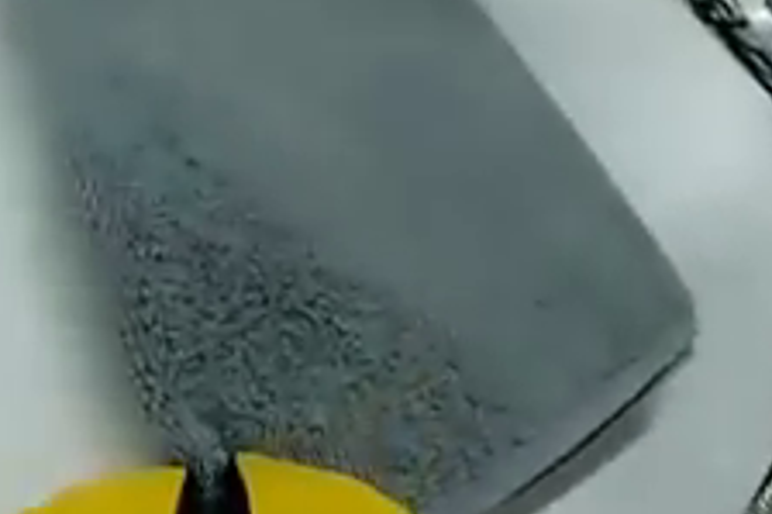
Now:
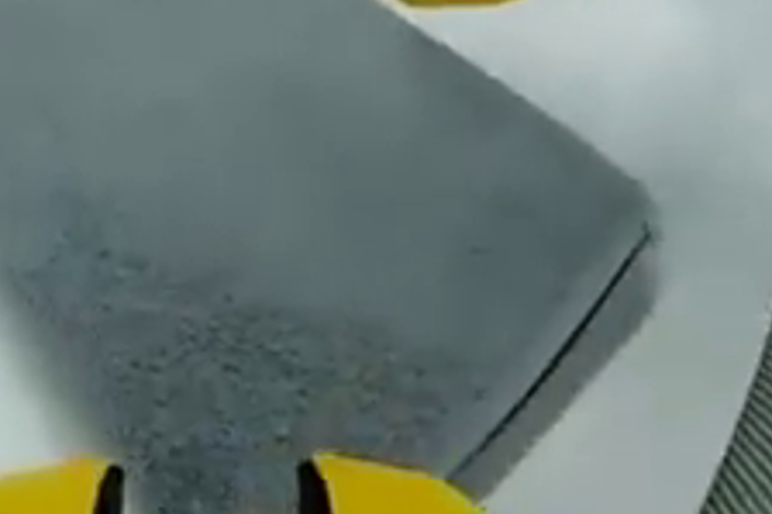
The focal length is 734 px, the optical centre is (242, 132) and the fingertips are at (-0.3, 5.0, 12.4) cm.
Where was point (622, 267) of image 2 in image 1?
[661, 370]
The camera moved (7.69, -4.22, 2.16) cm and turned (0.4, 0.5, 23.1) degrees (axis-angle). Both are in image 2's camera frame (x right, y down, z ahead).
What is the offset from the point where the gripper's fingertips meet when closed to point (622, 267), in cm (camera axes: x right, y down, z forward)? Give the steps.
In image 1: (661, 370)
Lens distortion: too large to triangulate
Depth by eye ≈ 20.3 cm
Right of the camera ≈ 11.8 cm
Down from the camera ≈ 4.2 cm
From the fingertips = (right, down, depth) - fingertips = (11.8, 4.2, 20.3) - (-0.3, 5.0, 12.4) = (12.1, -0.8, 7.9) cm
Between the fingers? no
